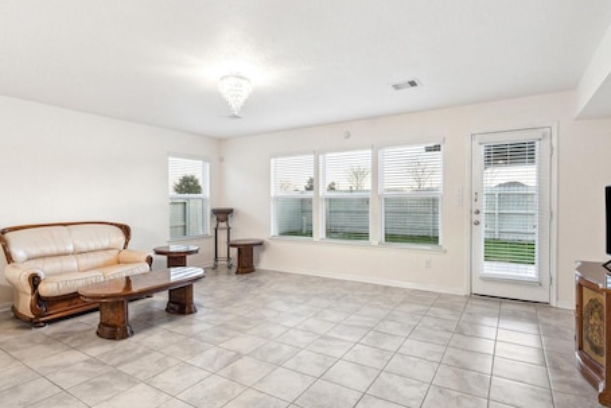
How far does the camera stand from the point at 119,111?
4567mm

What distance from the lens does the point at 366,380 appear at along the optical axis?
96.6 inches

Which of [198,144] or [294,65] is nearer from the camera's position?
[294,65]

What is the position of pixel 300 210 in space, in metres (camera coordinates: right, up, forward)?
(-0.10, -0.12, 6.07)

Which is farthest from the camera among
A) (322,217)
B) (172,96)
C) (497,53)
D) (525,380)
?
(322,217)

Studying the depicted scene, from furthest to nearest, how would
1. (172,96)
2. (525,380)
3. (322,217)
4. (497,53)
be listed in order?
(322,217) > (172,96) > (497,53) > (525,380)

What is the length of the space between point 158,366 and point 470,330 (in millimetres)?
2826

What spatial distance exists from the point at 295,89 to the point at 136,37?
1.72 meters

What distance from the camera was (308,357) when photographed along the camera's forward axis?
9.15 feet

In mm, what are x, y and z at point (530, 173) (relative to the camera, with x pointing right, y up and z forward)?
(2704, 375, 4238)

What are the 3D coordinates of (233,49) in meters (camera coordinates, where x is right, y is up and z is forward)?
(-0.59, 1.26, 2.74)

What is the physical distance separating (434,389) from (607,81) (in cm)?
262

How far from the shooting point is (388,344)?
305cm

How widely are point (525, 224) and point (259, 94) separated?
3.56 meters

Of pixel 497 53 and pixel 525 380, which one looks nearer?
pixel 525 380

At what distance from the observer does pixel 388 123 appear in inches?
201

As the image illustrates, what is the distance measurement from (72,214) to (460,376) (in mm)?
4836

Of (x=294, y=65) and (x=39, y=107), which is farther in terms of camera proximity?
(x=39, y=107)

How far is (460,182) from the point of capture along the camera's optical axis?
181 inches

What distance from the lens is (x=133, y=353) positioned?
2.81 metres

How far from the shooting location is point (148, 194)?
17.9ft

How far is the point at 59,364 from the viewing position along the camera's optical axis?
8.54ft

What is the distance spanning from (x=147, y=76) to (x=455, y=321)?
400cm
